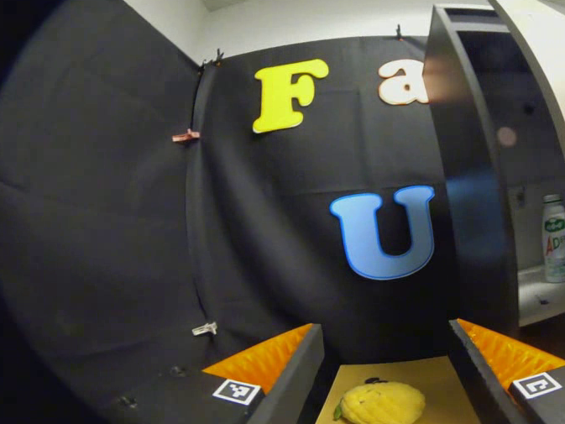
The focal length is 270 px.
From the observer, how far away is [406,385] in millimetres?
463

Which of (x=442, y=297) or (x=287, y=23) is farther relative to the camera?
(x=287, y=23)

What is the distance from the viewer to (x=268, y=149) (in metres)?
0.912

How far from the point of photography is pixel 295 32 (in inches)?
40.55

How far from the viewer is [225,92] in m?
0.998

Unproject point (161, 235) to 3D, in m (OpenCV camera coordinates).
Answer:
(-0.390, 0.084, 0.789)

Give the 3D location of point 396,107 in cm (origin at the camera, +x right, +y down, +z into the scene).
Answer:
(37.3, -41.5, 80.2)

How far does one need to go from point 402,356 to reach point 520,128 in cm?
90.2

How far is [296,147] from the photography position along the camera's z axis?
883mm

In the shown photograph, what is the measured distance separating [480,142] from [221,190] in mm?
804

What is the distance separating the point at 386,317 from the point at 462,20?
0.931m

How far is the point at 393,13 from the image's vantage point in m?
0.884

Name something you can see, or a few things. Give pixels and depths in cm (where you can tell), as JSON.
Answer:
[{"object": "yellow pineapple-shaped toy", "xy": [379, 406]}, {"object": "pale shelf", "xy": [542, 303]}, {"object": "bottle", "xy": [558, 239], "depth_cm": 31.3}]

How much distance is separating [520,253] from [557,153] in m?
0.350

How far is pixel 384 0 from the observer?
2.993 ft

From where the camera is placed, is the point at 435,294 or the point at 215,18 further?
the point at 215,18

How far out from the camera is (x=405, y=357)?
2.372 ft
